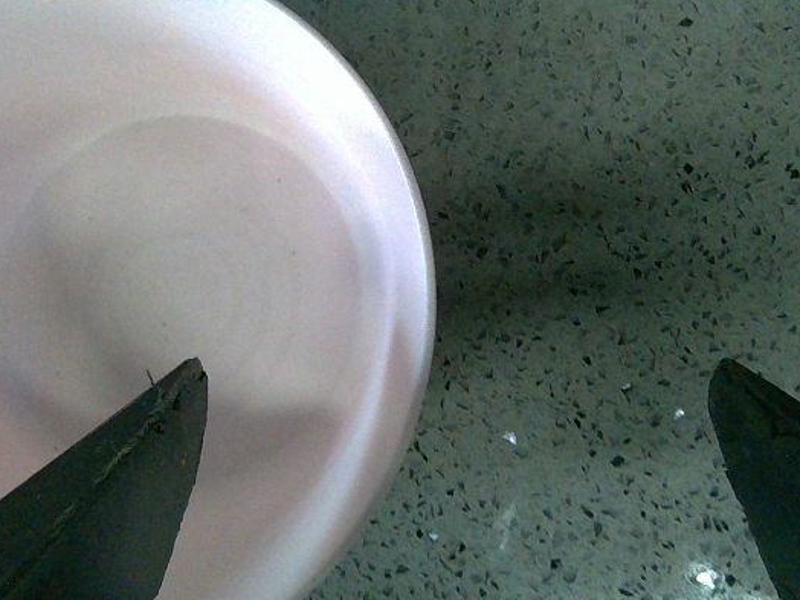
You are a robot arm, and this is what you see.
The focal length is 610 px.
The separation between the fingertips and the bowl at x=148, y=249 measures eight centimetres.
